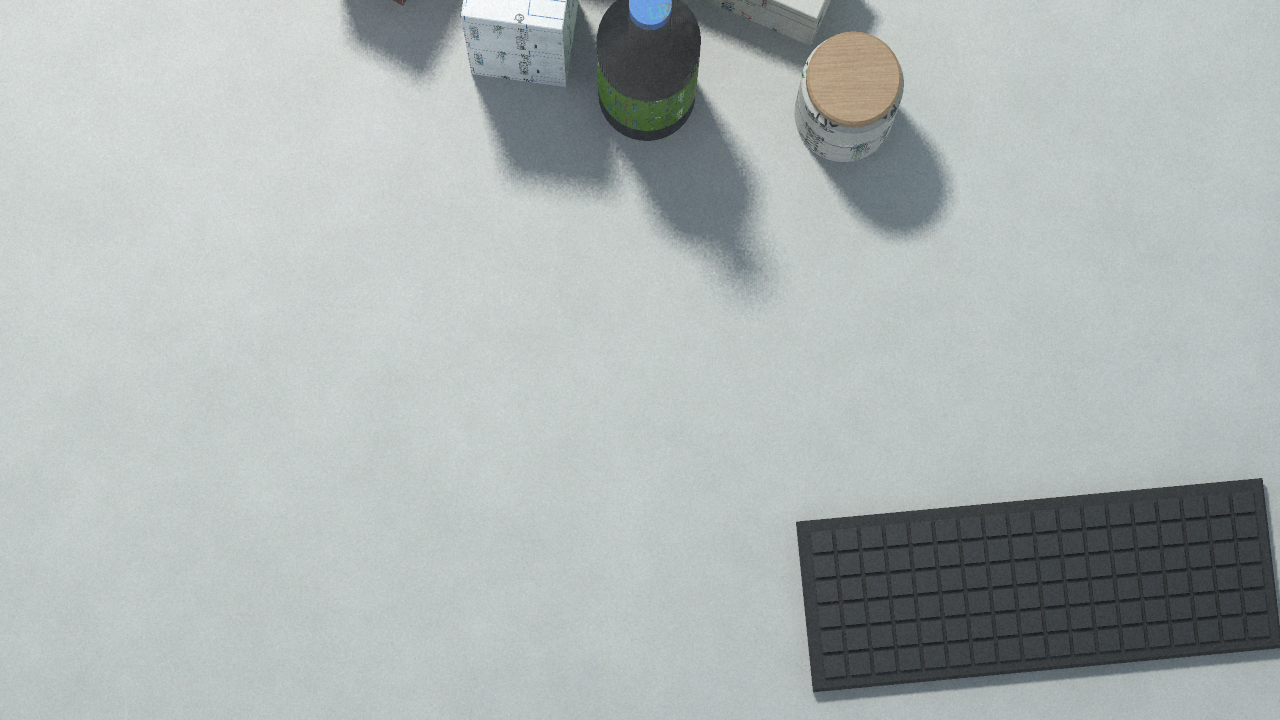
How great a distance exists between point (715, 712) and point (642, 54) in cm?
51.6

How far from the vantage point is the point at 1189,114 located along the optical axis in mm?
2927

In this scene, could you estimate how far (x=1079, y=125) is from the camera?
292.5cm

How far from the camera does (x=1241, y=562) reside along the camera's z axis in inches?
112.68

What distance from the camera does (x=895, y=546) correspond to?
2.87 m

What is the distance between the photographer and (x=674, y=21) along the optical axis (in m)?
2.70

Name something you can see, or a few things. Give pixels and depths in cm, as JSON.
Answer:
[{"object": "bottle", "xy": [647, 66], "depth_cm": 271.1}, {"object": "keyboard", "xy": [1038, 585], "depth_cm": 286.2}]

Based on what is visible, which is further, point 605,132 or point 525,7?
point 605,132

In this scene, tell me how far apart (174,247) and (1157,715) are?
835 millimetres

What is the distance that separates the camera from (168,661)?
2.86m

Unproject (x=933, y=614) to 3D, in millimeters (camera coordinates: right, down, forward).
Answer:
(223, 193, 2855)

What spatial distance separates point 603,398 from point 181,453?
326 mm

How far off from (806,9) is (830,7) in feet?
0.33

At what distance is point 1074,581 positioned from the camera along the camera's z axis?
2862 millimetres

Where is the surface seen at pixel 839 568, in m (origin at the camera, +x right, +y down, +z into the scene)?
(0.152, 0.158, 2.860)

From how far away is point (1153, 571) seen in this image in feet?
9.39

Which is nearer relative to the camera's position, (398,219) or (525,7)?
(525,7)
